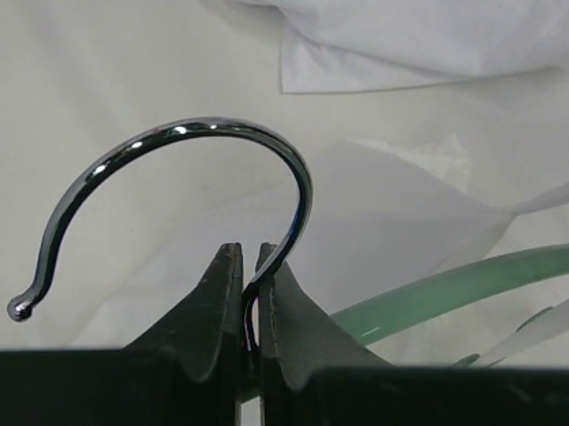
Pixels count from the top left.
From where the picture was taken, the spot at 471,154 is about 381 mm away.
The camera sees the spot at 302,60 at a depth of 396 mm.
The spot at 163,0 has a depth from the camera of 427 mm.
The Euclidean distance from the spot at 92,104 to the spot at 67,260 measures 121 mm.
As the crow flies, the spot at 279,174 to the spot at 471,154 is 136 mm.
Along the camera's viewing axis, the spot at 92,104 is 388 mm out.
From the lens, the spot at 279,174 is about 371 mm away.
